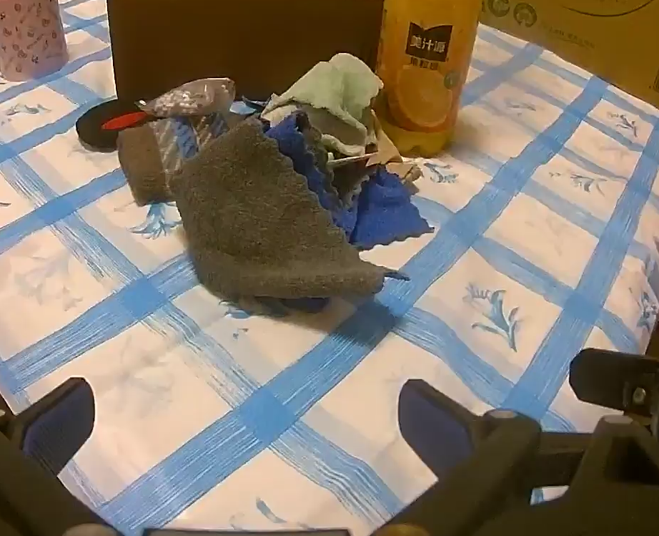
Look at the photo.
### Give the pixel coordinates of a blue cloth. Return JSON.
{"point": [386, 212]}

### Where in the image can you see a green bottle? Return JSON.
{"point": null}

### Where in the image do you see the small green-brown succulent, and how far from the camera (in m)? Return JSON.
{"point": null, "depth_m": null}

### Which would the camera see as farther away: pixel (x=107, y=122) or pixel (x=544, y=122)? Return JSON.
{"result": "pixel (x=544, y=122)"}

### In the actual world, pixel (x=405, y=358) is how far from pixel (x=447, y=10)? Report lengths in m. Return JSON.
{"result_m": 0.276}

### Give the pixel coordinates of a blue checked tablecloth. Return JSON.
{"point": [189, 375]}

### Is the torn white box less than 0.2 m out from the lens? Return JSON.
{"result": null}

